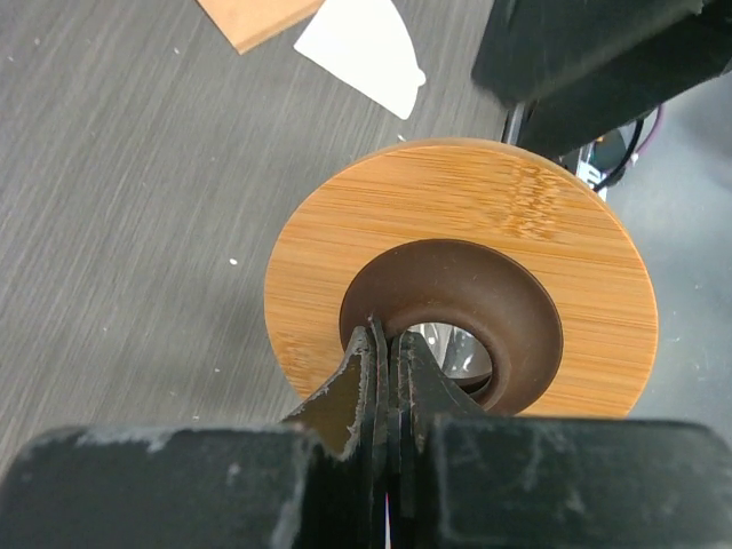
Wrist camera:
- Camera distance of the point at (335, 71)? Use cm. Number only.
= 43.9
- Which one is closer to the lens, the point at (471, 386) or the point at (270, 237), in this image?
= point at (471, 386)
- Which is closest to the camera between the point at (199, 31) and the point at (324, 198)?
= point at (324, 198)
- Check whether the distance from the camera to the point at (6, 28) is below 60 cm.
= Yes
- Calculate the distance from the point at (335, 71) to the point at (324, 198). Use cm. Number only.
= 33.9
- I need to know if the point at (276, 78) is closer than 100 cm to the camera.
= Yes
